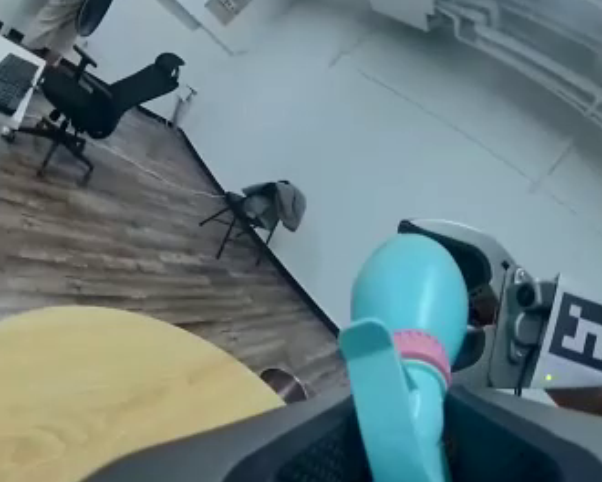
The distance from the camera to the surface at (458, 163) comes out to 2.29 m.
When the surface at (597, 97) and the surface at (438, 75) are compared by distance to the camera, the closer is the surface at (597, 97).
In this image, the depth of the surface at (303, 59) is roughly 3.65 m.
